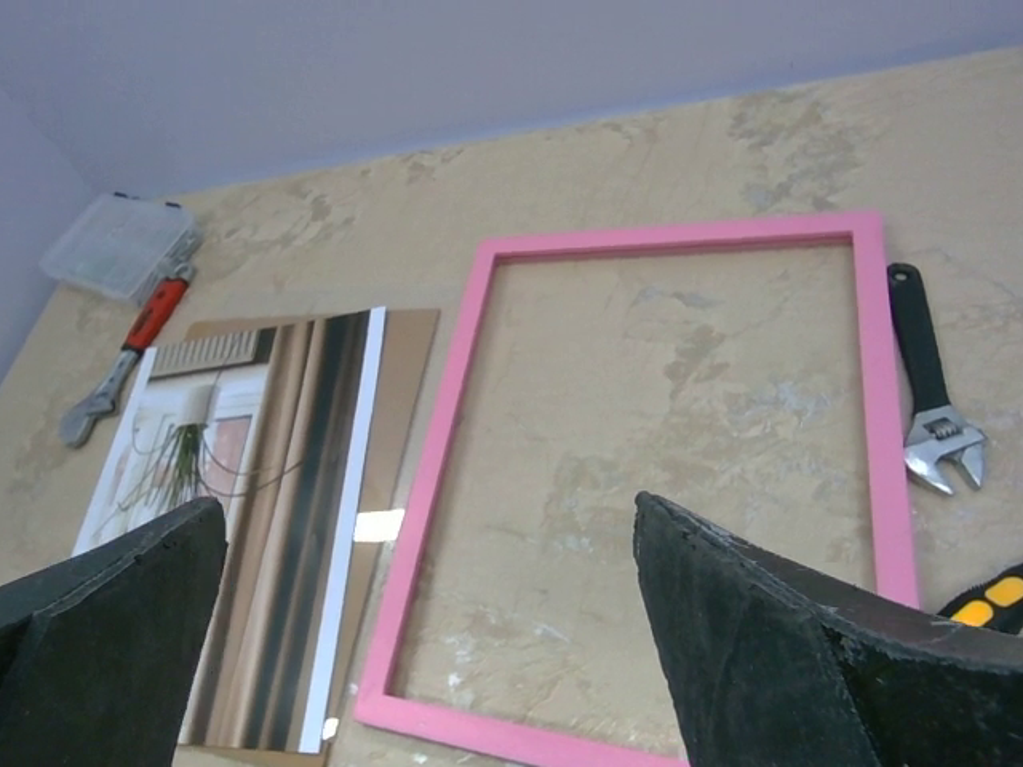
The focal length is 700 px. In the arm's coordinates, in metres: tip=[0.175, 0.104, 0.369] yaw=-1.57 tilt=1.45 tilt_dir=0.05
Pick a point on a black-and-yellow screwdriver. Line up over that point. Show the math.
Black-and-yellow screwdriver: pixel (998, 603)
Going straight down, the gripper lands at: (638, 755)
Gap right in the image ≈ 0.205 m
Gap up in the image ≈ 0.059 m
Image right, in the arm's axes = (cos(yaw), sin(yaw)) = (cos(-1.57), sin(-1.57)) = (0.001, -1.000)
Image up, in the arm's axes = (-sin(yaw), cos(yaw)) = (1.000, 0.001)
Move = gap right × image right + gap up × image up = 0.205 × (0.001, -1.000) + 0.059 × (1.000, 0.001) = (0.059, -0.205) m
New position = tip + move = (0.175, 0.104) + (0.059, -0.205) = (0.234, -0.101) m
Distance to move = √(0.059² + (-0.205)²) = 0.213 m
Lined up before moving (within 0.02 m)? 0.213 ≥ 0.02, so no
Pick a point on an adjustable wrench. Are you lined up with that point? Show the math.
Adjustable wrench: pixel (947, 438)
Going straight down, the gripper lands at: (638, 755)
Gap right in the image ≈ 0.224 m
Gap up in the image ≈ 0.168 m
Image right, in the arm's axes = (cos(yaw), sin(yaw)) = (cos(-1.57), sin(-1.57)) = (0.001, -1.000)
Image up, in the arm's axes = (-sin(yaw), cos(yaw)) = (1.000, 0.001)
Move = gap right × image right + gap up × image up = 0.224 × (0.001, -1.000) + 0.168 × (1.000, 0.001) = (0.168, -0.224) m
New position = tip + move = (0.175, 0.104) + (0.168, -0.224) = (0.343, -0.120) m
Distance to move = √(0.168² + (-0.224)²) = 0.280 m
Lined up (within 0.02 m)? 0.280 ≥ 0.02, so no
